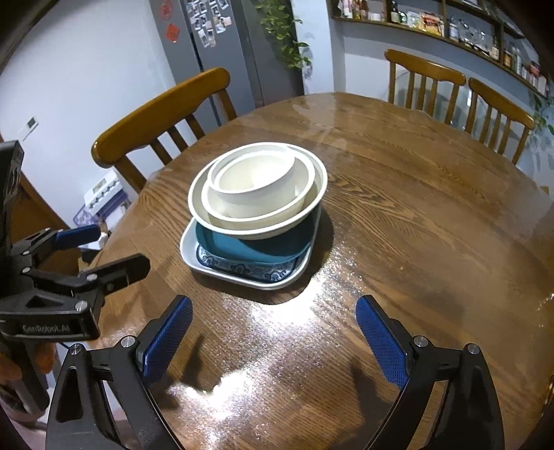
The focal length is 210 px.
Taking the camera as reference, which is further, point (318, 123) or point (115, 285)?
point (318, 123)

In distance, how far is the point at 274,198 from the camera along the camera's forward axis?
0.179 metres

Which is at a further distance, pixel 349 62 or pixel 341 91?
pixel 341 91

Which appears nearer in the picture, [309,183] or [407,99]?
[309,183]

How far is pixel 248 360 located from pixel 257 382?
0.073 feet

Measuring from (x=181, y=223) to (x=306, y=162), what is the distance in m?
0.192

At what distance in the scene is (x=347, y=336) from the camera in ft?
0.552

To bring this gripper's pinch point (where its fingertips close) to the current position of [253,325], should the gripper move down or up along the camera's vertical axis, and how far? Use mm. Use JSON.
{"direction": "down", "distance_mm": 47}

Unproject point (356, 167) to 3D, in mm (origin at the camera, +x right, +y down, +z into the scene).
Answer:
(124, -107, 296)

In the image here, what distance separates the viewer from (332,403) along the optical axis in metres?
0.136

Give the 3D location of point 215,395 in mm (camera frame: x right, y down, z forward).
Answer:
(-55, 147, 153)

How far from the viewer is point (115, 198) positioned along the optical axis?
1.143 meters

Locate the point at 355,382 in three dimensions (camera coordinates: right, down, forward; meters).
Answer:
(0.069, 0.125, 0.143)

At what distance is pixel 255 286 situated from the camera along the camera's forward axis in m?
0.184

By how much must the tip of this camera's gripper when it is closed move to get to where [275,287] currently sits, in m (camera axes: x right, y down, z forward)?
(-0.001, 0.010, 0.065)

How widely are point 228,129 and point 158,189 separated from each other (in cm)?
21.4

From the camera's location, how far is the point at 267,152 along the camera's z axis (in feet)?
0.708

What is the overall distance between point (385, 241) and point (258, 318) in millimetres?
161

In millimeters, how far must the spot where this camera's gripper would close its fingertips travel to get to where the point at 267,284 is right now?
63

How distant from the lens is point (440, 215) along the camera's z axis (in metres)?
0.224

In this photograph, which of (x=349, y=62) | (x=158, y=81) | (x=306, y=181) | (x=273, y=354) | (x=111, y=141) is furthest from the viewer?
(x=158, y=81)

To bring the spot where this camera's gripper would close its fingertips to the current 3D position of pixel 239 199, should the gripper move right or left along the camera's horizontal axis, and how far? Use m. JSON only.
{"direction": "left", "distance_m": 0.032}

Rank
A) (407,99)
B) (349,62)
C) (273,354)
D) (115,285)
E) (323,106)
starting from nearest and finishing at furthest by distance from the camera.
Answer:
(115,285)
(273,354)
(323,106)
(407,99)
(349,62)

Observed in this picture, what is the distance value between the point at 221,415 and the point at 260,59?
4.400 feet

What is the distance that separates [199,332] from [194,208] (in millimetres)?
124

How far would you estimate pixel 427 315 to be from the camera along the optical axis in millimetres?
161

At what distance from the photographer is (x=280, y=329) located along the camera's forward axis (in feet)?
0.604
